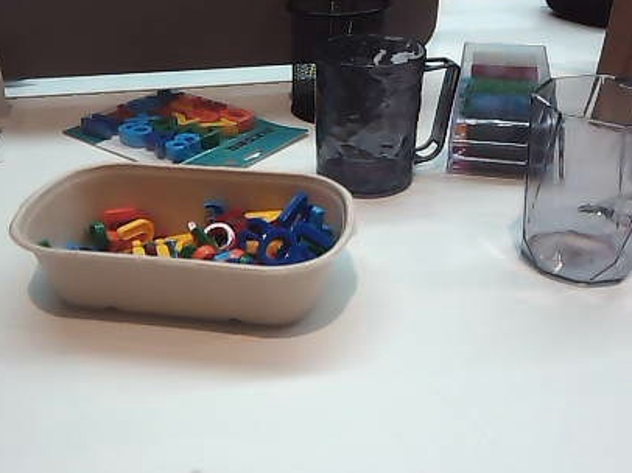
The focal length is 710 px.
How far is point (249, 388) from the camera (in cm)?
34.2
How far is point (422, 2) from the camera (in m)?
0.70
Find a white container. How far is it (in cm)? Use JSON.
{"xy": [254, 293], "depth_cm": 35.7}
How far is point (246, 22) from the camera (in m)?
0.69
